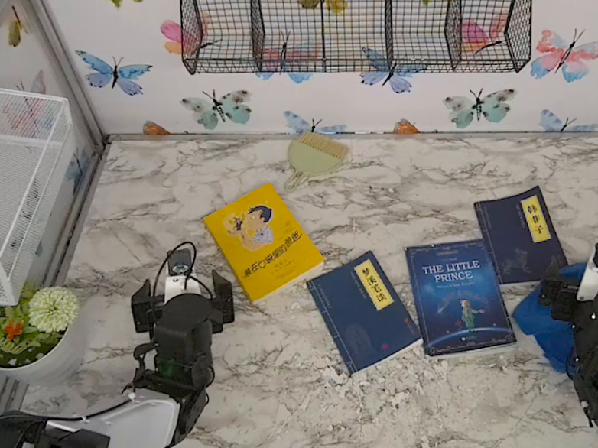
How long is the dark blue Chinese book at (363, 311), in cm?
18.7
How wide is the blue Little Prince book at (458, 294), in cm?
14.6
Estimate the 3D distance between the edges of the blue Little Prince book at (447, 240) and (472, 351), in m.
0.203
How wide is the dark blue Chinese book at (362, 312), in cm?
12.5
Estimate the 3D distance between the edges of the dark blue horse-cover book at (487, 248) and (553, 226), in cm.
12.7
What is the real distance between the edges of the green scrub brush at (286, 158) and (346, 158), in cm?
12.6
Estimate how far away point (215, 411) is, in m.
0.871
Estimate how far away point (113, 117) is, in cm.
123.7
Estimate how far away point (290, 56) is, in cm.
111.7
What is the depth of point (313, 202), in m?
1.125
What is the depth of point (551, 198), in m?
1.131
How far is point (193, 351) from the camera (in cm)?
69.9
